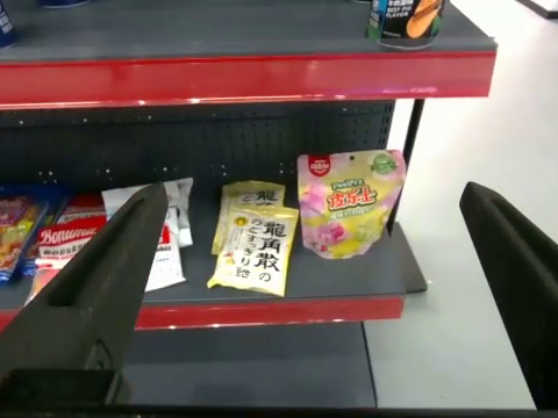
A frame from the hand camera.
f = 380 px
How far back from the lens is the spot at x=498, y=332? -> roughly 44.9 inches
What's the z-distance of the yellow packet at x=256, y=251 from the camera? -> roughly 26.4 inches
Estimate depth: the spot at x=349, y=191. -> roughly 23.7 inches
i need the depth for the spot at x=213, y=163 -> roughly 31.4 inches
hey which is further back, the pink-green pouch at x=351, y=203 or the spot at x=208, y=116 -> the spot at x=208, y=116
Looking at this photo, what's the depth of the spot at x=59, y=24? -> roughly 16.3 inches
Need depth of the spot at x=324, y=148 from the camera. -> roughly 30.6 inches
